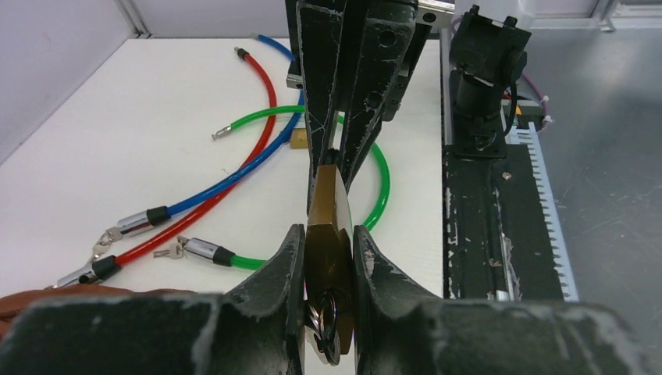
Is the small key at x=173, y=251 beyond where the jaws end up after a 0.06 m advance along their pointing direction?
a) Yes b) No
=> a)
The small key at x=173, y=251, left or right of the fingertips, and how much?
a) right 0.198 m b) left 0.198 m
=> b)
